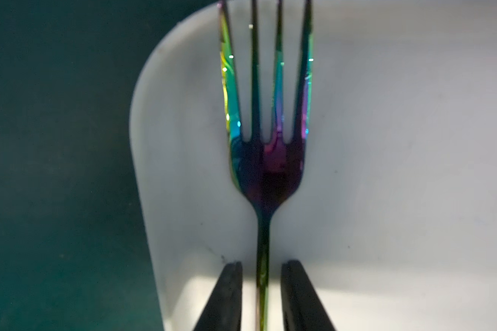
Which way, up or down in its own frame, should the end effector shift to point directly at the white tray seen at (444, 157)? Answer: up
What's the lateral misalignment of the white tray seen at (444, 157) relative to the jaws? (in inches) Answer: right by 2.3 in
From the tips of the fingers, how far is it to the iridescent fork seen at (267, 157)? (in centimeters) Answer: 4.8 cm
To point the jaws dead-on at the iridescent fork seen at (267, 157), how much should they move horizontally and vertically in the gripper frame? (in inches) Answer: right by 0.1 in / up by 1.9 in
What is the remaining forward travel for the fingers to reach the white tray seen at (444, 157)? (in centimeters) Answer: 0.8 cm
